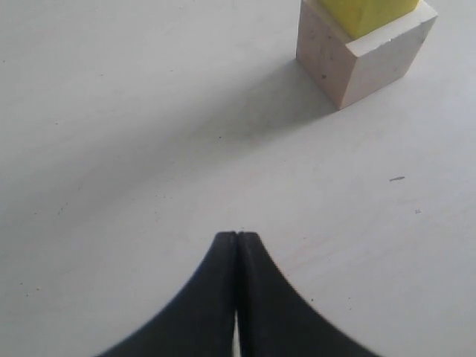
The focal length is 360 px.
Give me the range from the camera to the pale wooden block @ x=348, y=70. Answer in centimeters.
30.8 cm.
